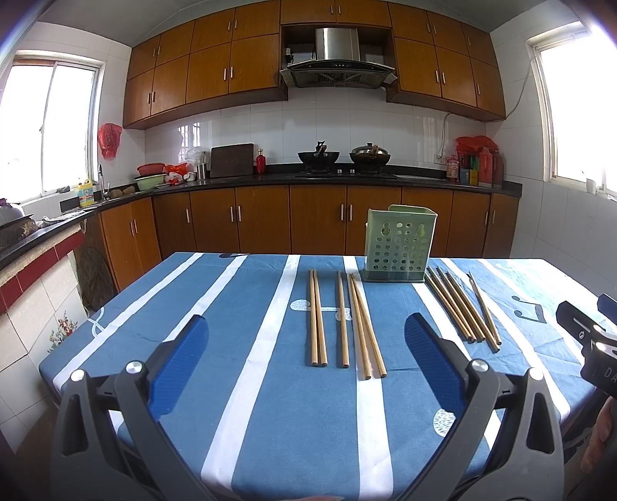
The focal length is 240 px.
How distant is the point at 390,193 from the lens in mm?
1477

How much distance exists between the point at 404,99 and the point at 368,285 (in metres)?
1.90

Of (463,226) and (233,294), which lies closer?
(233,294)

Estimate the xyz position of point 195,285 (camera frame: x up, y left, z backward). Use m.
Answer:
(-0.068, 0.225, -0.435)

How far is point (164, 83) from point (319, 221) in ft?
6.15

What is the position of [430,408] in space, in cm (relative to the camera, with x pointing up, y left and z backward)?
(-16.2, -12.6, -18.0)

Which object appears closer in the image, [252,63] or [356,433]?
[356,433]

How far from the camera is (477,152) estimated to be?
5.116 ft

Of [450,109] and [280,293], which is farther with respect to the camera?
[450,109]

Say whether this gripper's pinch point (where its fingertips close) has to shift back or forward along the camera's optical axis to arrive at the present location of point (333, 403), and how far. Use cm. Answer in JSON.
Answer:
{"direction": "forward", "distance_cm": 7.3}

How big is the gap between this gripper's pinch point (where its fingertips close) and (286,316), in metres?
0.23

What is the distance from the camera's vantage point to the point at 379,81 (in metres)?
1.51

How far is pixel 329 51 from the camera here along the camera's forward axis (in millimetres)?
1342

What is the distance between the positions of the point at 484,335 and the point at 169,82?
247.5 cm

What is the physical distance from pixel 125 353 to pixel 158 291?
0.604 ft

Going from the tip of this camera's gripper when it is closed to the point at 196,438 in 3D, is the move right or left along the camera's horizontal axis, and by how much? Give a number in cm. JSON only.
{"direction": "left", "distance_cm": 10.4}

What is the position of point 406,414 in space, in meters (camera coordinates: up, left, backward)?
(-0.162, -0.098, -0.179)

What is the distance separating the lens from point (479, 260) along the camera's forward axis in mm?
541

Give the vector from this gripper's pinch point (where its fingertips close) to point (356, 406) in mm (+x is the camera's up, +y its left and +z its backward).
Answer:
(-121, -49, -68)

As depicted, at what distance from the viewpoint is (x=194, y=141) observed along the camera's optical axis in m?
1.96

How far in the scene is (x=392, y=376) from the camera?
231 mm

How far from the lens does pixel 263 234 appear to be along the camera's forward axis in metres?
1.63

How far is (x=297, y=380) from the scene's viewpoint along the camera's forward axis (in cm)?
23.3

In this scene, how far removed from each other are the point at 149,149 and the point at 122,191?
630 millimetres

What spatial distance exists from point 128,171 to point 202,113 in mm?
962

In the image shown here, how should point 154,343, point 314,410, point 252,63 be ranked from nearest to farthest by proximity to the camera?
point 314,410 → point 154,343 → point 252,63

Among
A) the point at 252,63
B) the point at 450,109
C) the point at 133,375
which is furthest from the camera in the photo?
the point at 450,109
